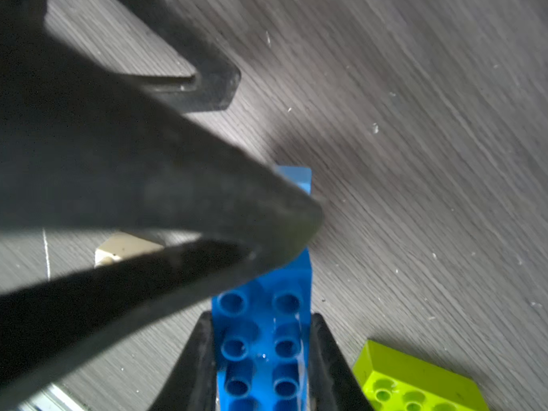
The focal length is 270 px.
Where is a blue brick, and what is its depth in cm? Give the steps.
Pixel: (262, 313)
Opposite edges: (213, 330), (309, 330)
Apparent size = 309 - 213 = 96 px
Actual size ≈ 2.8 cm
Distance from the camera = focal length * actual size / apparent size = 270 * 2.8 / 96 = 7.9 cm
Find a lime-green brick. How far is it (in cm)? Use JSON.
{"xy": [403, 383], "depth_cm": 13.7}
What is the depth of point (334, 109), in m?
0.122
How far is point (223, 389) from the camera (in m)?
0.083
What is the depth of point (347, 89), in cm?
11.9
